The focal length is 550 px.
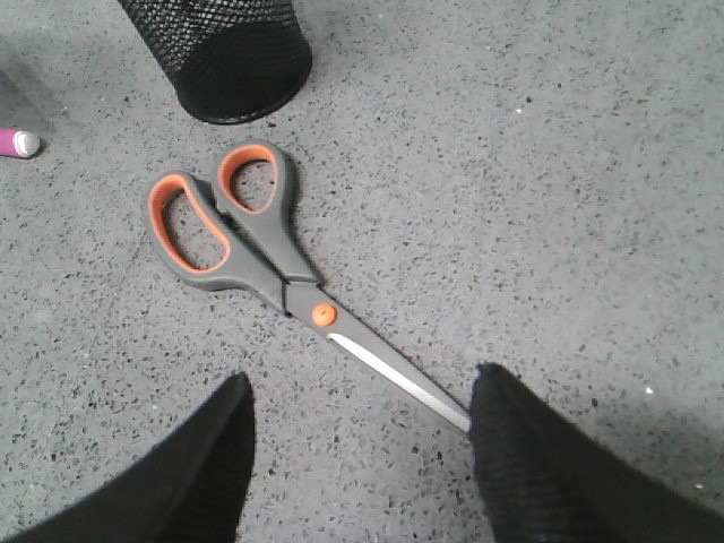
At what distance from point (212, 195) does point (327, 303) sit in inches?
3.74

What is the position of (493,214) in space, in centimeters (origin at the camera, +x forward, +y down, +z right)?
(25.2, -2.1, 5.8)

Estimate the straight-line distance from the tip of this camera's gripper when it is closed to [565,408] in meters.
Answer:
0.116

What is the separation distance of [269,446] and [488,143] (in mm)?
172

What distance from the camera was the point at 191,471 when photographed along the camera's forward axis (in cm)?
7.7

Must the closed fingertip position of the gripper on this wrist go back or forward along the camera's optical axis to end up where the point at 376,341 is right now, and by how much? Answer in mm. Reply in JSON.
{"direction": "forward", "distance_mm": 110}

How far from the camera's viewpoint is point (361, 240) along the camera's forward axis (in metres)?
0.260

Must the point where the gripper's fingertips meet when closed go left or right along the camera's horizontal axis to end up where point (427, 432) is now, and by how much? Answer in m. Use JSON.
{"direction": "right", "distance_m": 0.022}

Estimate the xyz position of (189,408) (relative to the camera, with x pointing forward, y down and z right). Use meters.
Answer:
(0.234, 0.063, -0.074)

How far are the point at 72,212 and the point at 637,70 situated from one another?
0.998 ft

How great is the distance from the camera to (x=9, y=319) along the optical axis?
27.7 cm

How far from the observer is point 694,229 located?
229mm

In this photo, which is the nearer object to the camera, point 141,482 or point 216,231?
point 141,482

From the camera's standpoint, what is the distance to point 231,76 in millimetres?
300

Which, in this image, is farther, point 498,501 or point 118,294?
point 118,294

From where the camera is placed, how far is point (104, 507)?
0.069 meters

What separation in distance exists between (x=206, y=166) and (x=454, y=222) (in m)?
0.141

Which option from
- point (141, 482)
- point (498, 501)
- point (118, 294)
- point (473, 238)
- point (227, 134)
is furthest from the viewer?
point (227, 134)

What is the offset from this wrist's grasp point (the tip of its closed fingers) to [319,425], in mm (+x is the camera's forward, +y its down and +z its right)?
(103, 34, -19)

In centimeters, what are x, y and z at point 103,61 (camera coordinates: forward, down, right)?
(37.1, -13.2, -17.5)

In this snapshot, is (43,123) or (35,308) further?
(43,123)

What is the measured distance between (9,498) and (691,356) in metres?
0.276

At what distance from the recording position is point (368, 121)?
29.7 centimetres

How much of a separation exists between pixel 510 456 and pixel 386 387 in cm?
13.4

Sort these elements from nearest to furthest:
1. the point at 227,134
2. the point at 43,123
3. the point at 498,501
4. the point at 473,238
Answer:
1. the point at 498,501
2. the point at 473,238
3. the point at 227,134
4. the point at 43,123

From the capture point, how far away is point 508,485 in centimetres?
9.3

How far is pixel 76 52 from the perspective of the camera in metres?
0.383
